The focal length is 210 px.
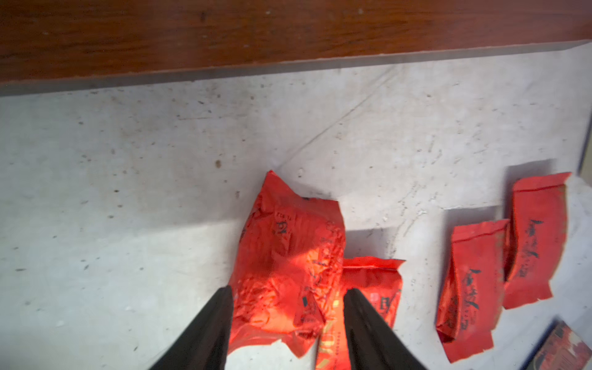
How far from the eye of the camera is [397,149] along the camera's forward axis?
145 millimetres

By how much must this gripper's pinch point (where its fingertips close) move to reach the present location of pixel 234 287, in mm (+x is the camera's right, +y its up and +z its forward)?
(-29, -1, 13)

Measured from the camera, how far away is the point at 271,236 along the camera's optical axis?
11.1 cm

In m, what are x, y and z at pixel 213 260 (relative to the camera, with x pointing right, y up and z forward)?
(-0.048, -0.045, 0.130)

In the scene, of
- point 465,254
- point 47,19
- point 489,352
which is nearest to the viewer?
point 47,19

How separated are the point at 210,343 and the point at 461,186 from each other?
0.191 m

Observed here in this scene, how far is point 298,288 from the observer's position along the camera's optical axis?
10.8 centimetres

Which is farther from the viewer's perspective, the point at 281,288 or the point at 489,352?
the point at 489,352

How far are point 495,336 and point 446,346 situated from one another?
73mm

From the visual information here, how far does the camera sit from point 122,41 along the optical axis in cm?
9.2

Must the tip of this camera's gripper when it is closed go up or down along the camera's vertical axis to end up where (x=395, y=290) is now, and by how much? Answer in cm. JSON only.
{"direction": "down", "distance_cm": 1.8}

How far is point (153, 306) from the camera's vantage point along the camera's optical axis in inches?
4.95

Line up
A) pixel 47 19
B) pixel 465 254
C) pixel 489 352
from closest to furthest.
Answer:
pixel 47 19, pixel 465 254, pixel 489 352

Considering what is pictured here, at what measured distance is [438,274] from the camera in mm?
170

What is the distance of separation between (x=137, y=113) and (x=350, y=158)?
126mm

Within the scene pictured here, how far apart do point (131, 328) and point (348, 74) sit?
19.7 centimetres

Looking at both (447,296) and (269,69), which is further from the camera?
(447,296)

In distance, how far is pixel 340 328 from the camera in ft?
0.462

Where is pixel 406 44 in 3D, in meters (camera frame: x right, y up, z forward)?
(0.067, 0.074, 0.120)

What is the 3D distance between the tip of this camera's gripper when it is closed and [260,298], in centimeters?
1.8

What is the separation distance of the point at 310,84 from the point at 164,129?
87 millimetres

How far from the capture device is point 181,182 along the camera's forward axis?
12.0cm

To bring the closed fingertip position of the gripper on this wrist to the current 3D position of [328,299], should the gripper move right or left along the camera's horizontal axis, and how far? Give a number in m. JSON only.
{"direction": "right", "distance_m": 0.021}

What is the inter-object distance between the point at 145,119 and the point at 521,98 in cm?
26.4

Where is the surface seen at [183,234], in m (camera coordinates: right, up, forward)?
(-0.064, -0.029, 0.124)

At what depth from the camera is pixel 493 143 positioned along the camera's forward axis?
16.2 cm

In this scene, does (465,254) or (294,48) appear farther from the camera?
(465,254)
